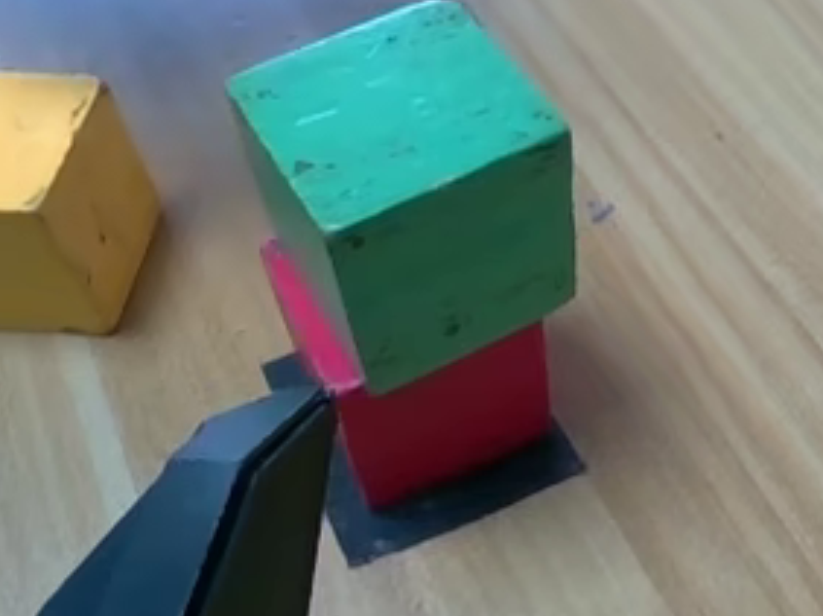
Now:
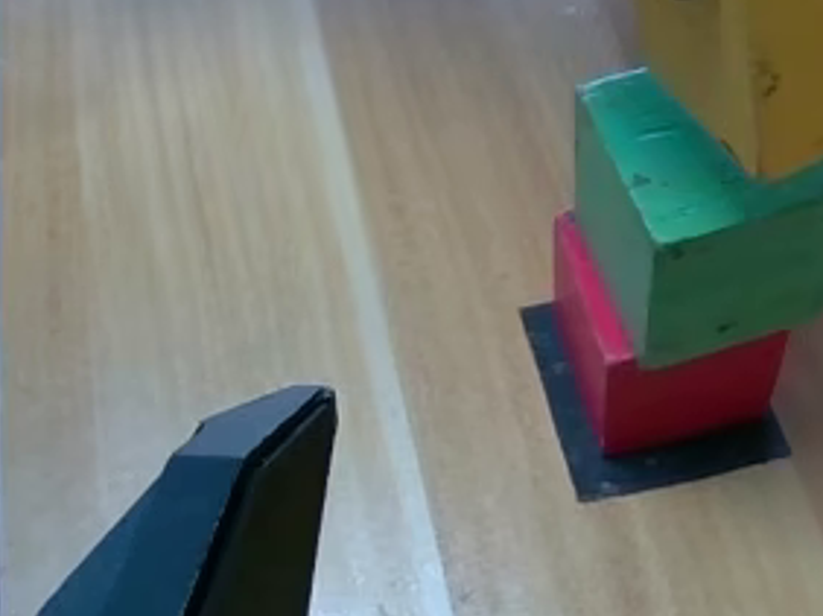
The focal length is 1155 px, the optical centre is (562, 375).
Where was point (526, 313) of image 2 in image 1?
[270, 369]
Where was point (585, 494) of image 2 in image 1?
[355, 558]
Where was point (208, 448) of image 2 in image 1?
on the gripper
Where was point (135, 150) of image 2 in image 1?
out of view
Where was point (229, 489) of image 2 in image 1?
on the gripper
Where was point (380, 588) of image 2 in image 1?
out of view
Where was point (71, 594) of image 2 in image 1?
on the gripper
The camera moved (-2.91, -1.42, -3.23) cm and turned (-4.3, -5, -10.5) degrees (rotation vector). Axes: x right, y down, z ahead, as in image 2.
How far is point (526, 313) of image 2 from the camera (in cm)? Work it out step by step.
In image 1: (270, 369)
Lens distortion: small
Corrected for the turn = (270, 369) rotated by (4.3, 5, 10.5) degrees = (387, 240)
Disparity in x = 387 − 526 = -139 px
Pixels from centre = 387 − 562 = -175 px
Depth = (focal length × move right − pixels from centre × move ahead) / disparity = (1155 × (-2.91) − (-175) × (-3.23)) / (-139) = (-3361.05 − 565.25) / (-139) = -3926.3 / (-139) = 28.2 cm
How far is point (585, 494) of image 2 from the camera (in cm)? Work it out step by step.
In image 1: (355, 558)
Lens distortion: small
Corrected for the turn = (355, 558) rotated by (4.3, 5, 10.5) degrees = (437, 438)
Disparity in x = 437 − 585 = -148 px
Pixels from centre = 437 − 562 = -125 px
Depth = (focal length × move right − pixels from centre × move ahead) / disparity = (1155 × (-2.91) − (-125) × (-3.23)) / (-148) = (-3361.05 − 403.75) / (-148) = -3764.8 / (-148) = 25.4 cm
